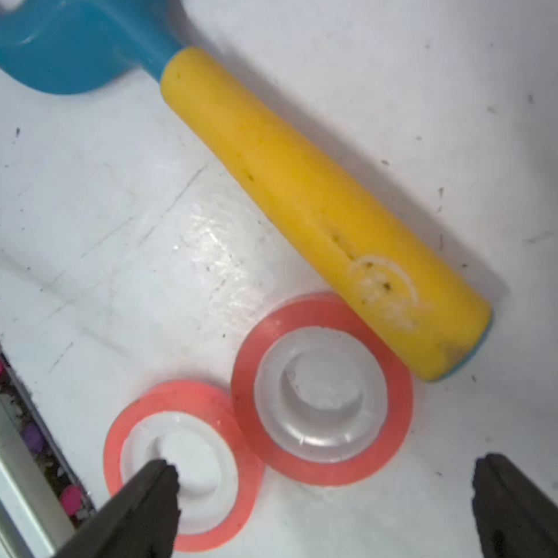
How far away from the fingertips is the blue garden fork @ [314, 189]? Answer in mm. 66mm.
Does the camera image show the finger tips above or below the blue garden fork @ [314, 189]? Below.
